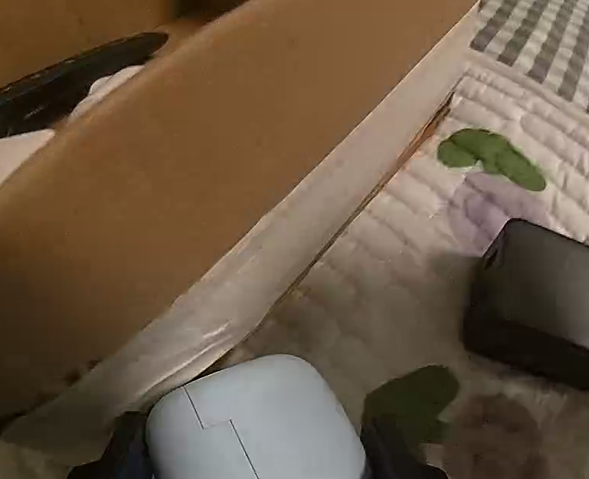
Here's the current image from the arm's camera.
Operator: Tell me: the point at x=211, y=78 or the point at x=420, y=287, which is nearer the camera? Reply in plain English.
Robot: The point at x=211, y=78 sits closer.
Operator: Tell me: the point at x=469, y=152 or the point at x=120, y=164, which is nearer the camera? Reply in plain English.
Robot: The point at x=120, y=164 sits closer.
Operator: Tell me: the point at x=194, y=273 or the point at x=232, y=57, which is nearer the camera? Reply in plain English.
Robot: The point at x=232, y=57 sits closer.
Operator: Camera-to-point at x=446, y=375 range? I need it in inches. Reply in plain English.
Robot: Roughly 6.0 in.
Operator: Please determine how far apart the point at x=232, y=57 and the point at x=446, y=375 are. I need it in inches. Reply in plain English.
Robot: It's about 5.0 in.
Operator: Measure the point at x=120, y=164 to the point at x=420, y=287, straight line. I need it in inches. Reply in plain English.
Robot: Around 5.4 in, point to point.
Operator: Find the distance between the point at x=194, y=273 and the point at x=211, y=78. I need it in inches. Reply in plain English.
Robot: approx 1.7 in
